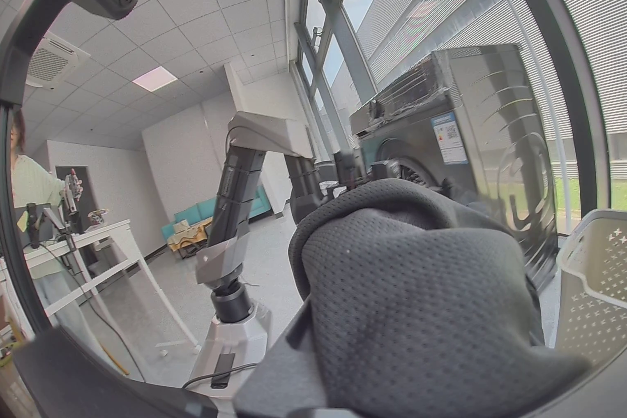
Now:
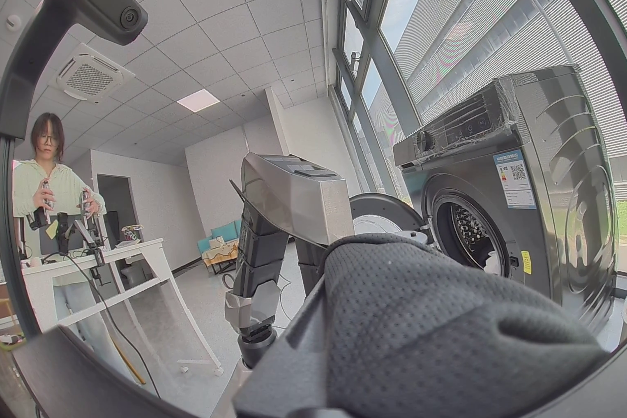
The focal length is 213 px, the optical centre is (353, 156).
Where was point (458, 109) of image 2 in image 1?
[402, 79]
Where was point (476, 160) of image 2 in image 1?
[418, 124]
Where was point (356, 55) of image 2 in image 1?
[317, 30]
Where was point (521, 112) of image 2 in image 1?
[454, 79]
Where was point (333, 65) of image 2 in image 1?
[294, 40]
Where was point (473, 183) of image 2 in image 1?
[417, 145]
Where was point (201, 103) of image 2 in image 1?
[157, 81]
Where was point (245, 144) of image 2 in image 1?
[205, 123]
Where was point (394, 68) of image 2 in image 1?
[355, 43]
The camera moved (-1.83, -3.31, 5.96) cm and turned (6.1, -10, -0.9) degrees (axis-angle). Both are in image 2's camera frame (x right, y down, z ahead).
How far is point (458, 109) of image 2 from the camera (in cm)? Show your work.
In image 1: (402, 79)
Lens distortion: too large to triangulate
Depth by eye ≈ 43.9 cm
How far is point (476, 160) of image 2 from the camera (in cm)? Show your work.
In image 1: (418, 124)
Lens distortion: too large to triangulate
Depth by eye ≈ 42.7 cm
